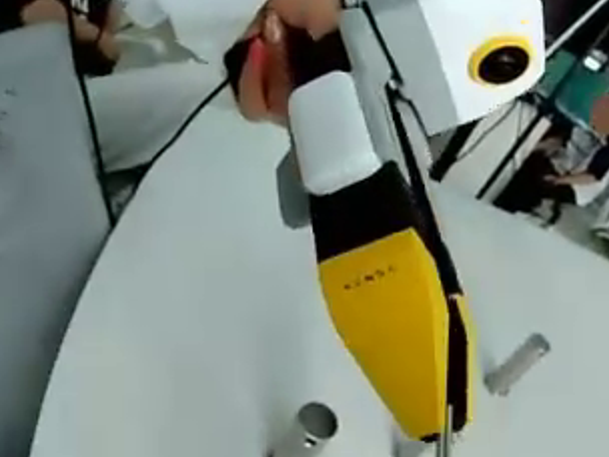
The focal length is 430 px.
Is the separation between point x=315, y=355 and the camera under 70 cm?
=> Yes.
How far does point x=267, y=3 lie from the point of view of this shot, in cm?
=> 16.8 cm.
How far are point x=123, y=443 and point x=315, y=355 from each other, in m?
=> 0.146 m.
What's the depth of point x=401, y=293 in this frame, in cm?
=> 9.9 cm.
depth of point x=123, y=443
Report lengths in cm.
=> 19.6 cm.
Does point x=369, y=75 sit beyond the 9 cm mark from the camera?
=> Yes.
